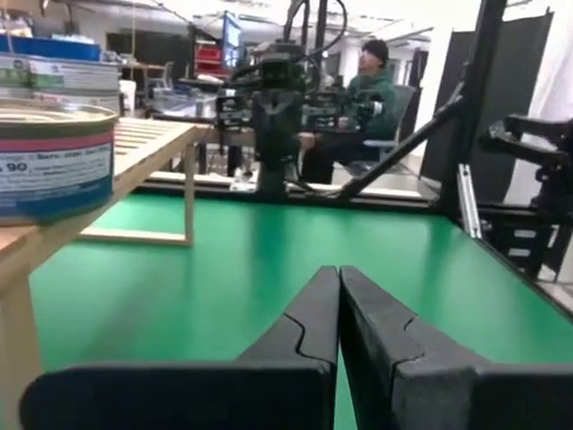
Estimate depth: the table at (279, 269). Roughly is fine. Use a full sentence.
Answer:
Seen from the camera, the table at (279, 269) lies at a depth of 0.51 m.
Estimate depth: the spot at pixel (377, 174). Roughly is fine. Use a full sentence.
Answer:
Seen from the camera, the spot at pixel (377, 174) lies at a depth of 0.77 m.
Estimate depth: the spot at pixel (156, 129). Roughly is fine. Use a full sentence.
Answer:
Seen from the camera, the spot at pixel (156, 129) lies at a depth of 0.45 m.
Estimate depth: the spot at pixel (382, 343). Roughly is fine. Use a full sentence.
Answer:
Seen from the camera, the spot at pixel (382, 343) lies at a depth of 0.06 m.
